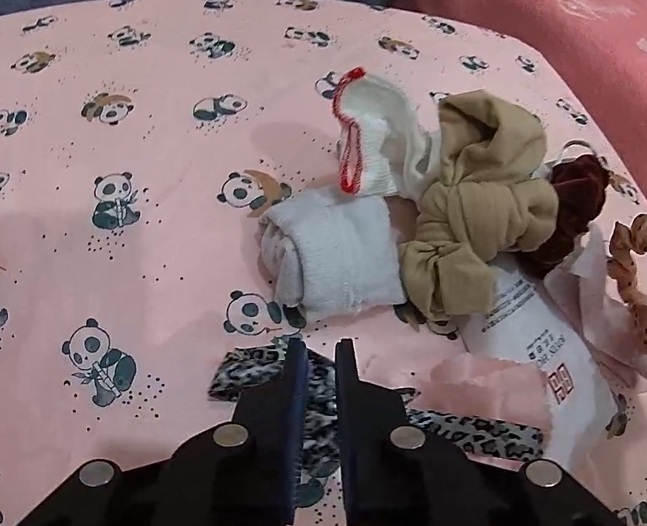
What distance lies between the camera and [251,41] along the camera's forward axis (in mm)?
287

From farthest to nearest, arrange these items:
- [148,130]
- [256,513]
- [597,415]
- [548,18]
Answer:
[548,18]
[148,130]
[597,415]
[256,513]

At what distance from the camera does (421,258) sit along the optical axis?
0.600 ft

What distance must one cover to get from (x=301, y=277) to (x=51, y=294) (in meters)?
0.113

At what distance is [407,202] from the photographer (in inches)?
7.94

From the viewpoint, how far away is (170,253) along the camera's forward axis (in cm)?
19.1

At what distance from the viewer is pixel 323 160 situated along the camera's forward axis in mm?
237

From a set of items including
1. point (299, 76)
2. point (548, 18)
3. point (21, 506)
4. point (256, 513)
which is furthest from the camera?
point (548, 18)

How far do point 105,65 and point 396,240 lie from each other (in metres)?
0.230

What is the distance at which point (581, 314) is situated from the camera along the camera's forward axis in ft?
0.633

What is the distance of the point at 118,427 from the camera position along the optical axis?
0.148 metres

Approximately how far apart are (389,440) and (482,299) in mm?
108

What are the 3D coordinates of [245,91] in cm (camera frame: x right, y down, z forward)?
(-4.9, -10.6, 25.6)

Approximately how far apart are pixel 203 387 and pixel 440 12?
0.611m

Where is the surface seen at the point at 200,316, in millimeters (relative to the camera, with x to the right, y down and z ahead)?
(-52, 23, 178)

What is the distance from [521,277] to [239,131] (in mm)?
169

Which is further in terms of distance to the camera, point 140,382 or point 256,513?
point 140,382

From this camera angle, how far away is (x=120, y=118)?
229mm

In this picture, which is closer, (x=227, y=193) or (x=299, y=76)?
(x=227, y=193)

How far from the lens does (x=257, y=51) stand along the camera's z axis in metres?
0.281

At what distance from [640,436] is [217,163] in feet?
0.906

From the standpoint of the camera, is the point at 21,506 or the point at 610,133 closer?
the point at 21,506

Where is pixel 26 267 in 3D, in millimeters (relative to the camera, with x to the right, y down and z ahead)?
(-138, 4, 172)
